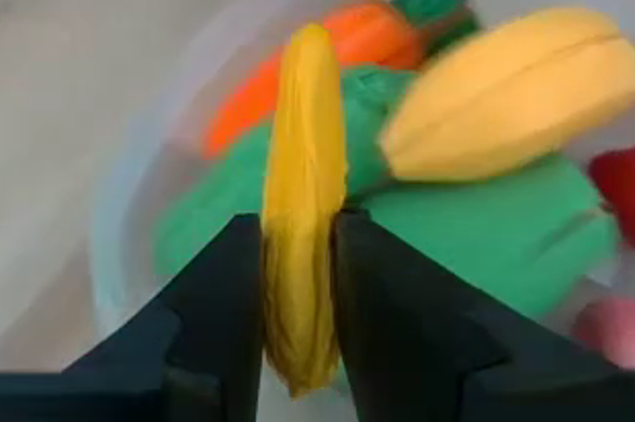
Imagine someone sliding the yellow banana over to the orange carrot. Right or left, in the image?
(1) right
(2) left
(2)
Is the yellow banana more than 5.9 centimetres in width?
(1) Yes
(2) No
(2)
